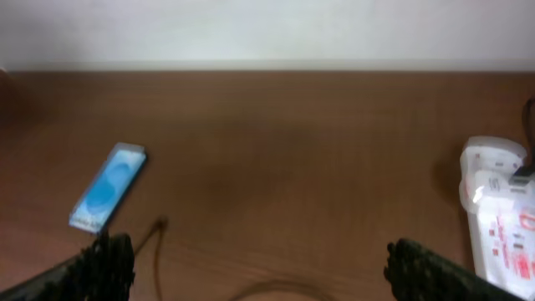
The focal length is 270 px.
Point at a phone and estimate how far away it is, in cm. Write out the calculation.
Pixel: (97, 204)
Edge pixels: (82, 229), (134, 144)
Size in pixels = √((134 − 82)² + (229 − 144)²) = 100 px
Physical size ≈ 17.5 cm
Depth = focal length × physical size ÷ size in pixels = 270 × 17.5 ÷ 100 = 47.2 cm
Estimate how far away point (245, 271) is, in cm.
36.1
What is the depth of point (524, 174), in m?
0.31
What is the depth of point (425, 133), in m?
0.43
